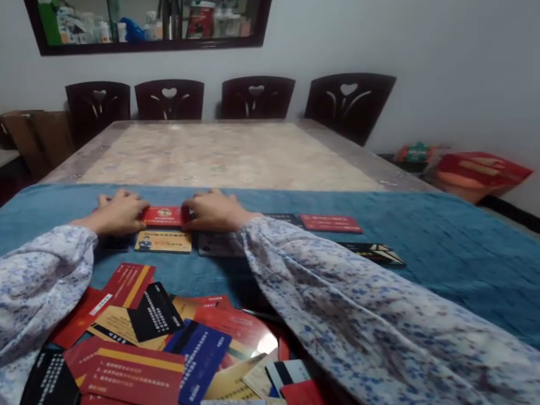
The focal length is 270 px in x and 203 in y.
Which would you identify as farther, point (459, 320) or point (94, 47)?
point (94, 47)

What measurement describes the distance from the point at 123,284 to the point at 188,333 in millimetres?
114

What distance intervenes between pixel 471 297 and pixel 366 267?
0.788 ft

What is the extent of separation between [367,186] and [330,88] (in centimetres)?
135.5

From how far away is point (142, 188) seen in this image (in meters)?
0.561

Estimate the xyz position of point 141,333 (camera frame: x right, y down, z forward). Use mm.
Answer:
(-124, 184, 255)

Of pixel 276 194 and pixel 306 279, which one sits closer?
pixel 306 279

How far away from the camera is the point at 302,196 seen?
65.4 cm

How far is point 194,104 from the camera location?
1639 mm

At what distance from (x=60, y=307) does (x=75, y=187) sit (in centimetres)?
41.1

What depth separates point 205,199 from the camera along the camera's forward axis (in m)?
0.393

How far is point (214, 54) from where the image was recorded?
1.625 meters

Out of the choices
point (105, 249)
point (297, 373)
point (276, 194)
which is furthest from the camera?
point (276, 194)

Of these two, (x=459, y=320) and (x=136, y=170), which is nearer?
(x=459, y=320)

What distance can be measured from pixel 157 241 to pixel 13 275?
0.751ft

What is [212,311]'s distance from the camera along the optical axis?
0.307m

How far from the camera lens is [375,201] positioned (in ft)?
2.221

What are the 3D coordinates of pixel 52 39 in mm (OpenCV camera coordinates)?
(-1181, -1272, 1251)

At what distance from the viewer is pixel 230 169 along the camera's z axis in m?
0.751

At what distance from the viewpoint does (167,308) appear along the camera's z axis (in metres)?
0.293

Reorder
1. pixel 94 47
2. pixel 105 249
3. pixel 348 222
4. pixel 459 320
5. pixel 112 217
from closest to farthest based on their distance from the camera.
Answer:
pixel 459 320 < pixel 112 217 < pixel 105 249 < pixel 348 222 < pixel 94 47

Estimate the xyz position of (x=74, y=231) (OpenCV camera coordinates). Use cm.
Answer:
(-21.2, 4.5, 25.6)

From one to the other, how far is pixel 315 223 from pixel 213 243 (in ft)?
0.641
